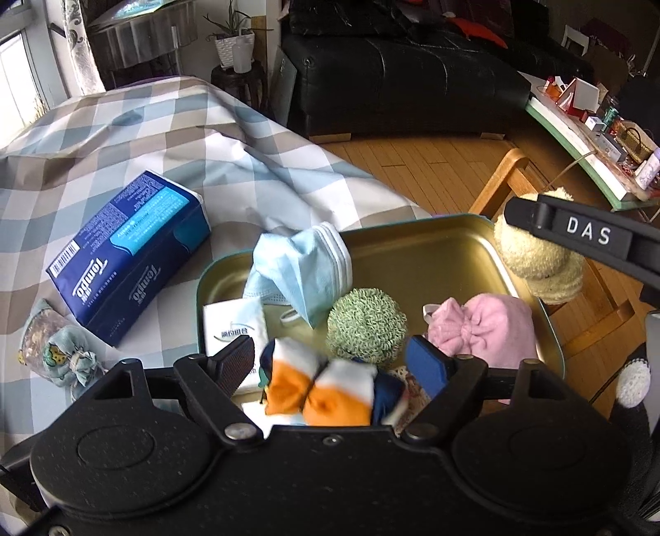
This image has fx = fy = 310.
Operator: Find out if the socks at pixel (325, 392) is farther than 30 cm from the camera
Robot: no
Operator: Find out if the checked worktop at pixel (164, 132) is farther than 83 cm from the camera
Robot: no
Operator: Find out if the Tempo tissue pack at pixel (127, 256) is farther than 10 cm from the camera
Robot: yes
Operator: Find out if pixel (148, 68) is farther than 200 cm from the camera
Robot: no
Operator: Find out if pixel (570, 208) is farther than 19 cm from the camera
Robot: no
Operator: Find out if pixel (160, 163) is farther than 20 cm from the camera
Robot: yes
